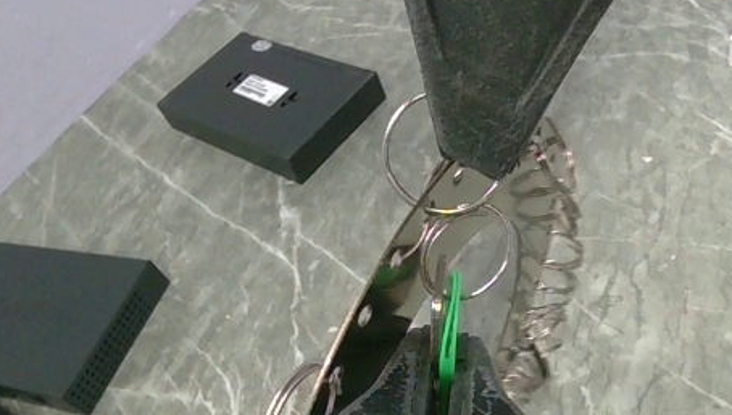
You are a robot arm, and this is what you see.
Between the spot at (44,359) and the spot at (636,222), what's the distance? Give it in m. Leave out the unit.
0.366
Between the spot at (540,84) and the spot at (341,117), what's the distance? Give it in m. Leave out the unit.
0.415
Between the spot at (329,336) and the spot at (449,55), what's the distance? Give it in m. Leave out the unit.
0.320
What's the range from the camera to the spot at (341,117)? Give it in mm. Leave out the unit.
524
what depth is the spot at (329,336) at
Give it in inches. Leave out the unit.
16.5
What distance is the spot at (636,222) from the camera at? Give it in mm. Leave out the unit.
399
